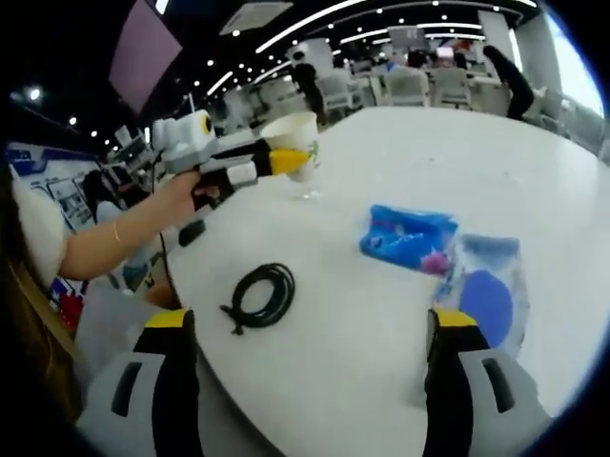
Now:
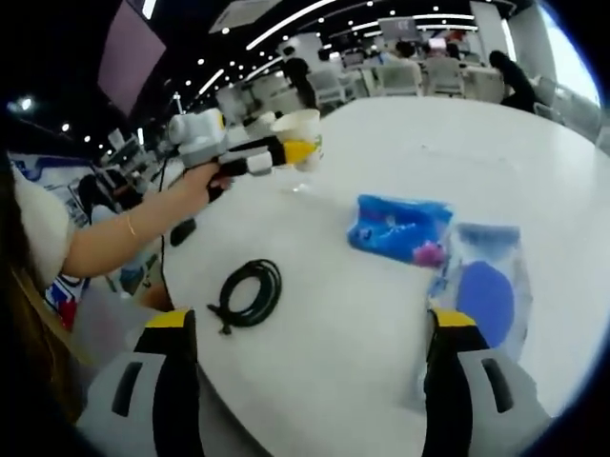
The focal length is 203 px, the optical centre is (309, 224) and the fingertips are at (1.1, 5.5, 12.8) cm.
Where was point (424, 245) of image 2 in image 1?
[431, 254]
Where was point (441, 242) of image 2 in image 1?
[446, 251]
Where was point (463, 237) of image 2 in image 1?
[467, 248]
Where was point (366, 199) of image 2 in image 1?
[378, 209]
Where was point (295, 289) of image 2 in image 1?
[308, 293]
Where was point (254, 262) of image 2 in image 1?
[268, 265]
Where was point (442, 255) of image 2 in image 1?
[447, 264]
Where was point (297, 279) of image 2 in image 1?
[310, 283]
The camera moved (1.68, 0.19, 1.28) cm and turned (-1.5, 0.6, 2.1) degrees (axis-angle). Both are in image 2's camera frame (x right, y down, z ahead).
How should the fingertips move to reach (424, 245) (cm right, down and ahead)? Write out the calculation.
Same point in image 1: (431, 254)
Lens distortion: too large to triangulate
Depth by eye ~ 20.7 cm
Right of the camera ~ 13.4 cm
Down from the camera ~ 2.4 cm
Offset = (right, down, depth) - fingertips = (13.4, 2.4, 20.7) - (1.1, 5.5, 12.8) = (12.3, -3.1, 7.9) cm
Between the fingers? no
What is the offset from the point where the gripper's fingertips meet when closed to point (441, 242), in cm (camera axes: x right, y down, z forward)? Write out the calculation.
Same point in image 1: (446, 251)
Lens distortion: too large to triangulate
Depth by eye ~ 19.6 cm
Right of the camera ~ 15.1 cm
Down from the camera ~ 2.1 cm
Offset = (right, down, depth) - fingertips = (15.1, 2.1, 19.6) - (1.1, 5.5, 12.8) = (14.0, -3.4, 6.8) cm
Between the fingers? no
